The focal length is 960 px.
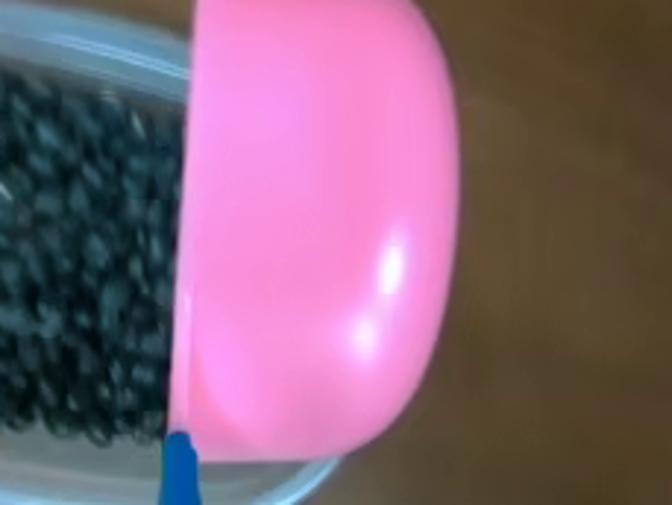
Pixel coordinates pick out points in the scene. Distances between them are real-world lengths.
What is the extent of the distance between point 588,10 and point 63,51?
0.824 feet

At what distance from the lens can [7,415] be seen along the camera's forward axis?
0.24 metres

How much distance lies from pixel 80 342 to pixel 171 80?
7.3 centimetres

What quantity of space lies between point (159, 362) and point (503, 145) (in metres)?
0.18

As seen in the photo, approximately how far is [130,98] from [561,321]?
23.3 cm

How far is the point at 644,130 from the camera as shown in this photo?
42.7 cm

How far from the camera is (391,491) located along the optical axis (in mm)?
377

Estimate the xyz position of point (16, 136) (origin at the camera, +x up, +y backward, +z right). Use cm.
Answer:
(3.0, -23.5, -8.2)

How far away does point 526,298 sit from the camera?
0.40m

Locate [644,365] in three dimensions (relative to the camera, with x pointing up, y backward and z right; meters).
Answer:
(-0.050, -0.442, 0.133)

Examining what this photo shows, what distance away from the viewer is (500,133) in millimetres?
386

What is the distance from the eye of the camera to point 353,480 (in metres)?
0.37

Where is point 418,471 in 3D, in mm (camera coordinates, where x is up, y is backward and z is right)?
(-86, -383, 31)

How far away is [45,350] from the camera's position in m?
0.24

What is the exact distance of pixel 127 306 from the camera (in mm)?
253

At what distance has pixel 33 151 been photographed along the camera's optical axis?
237 millimetres

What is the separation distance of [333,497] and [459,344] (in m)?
0.08
